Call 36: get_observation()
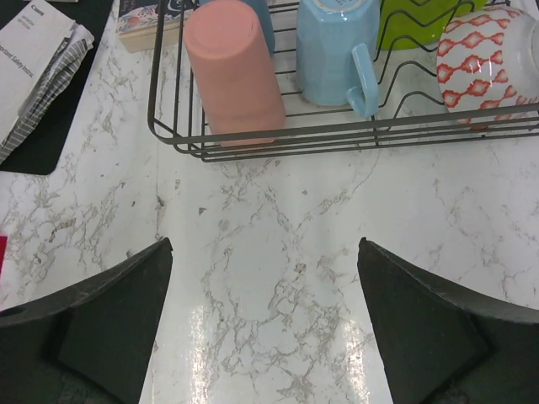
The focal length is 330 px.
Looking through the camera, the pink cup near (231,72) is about 26.3cm away.
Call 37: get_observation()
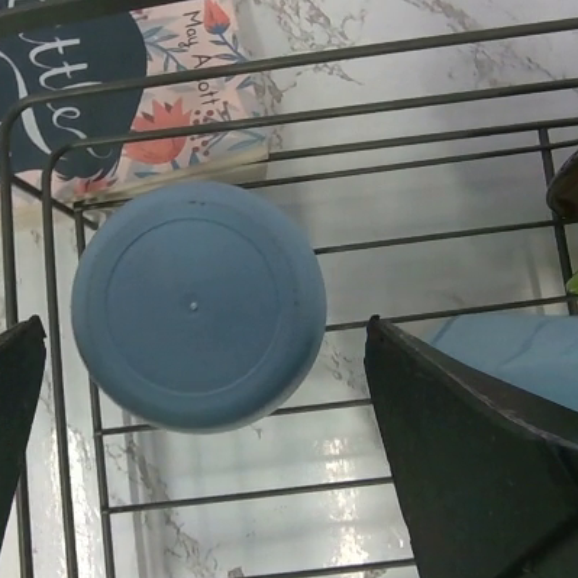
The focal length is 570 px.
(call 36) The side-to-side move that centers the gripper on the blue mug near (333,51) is 6.1cm to the right.
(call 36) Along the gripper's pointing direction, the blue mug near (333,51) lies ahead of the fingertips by 20.8cm.
